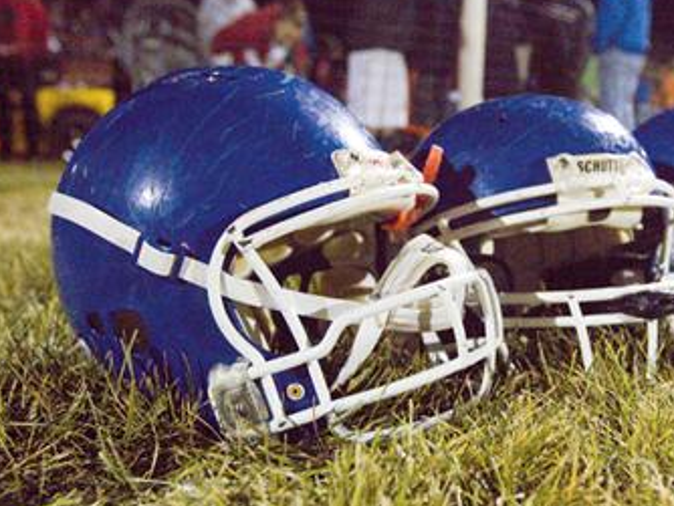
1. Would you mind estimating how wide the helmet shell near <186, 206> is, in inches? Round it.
9 inches or so.
